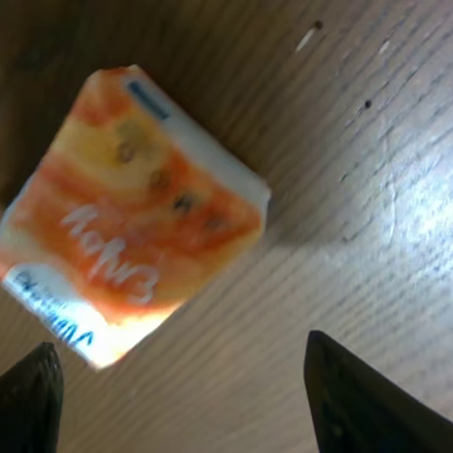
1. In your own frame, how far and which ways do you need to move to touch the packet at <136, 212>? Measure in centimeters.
left 0.8 centimeters, up 3.6 centimeters, forward 1.3 centimeters
